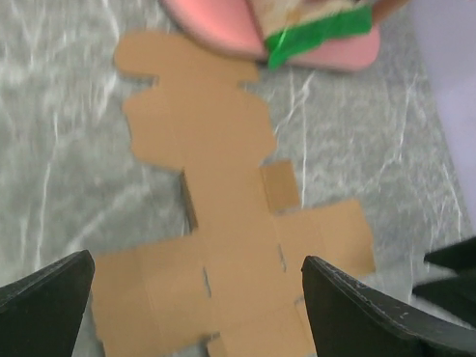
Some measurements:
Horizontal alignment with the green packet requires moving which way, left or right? right
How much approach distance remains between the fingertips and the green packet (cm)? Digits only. 35.9
